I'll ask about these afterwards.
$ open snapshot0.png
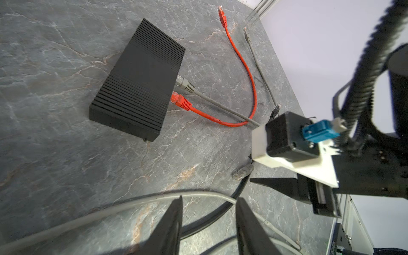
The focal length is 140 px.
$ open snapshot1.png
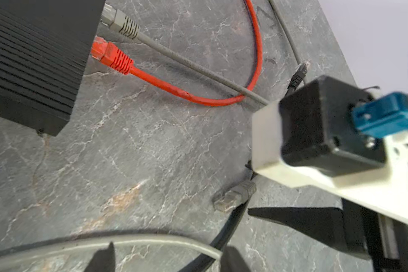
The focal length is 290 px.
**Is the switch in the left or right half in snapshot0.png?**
Left.

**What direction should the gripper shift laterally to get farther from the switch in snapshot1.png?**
Right.

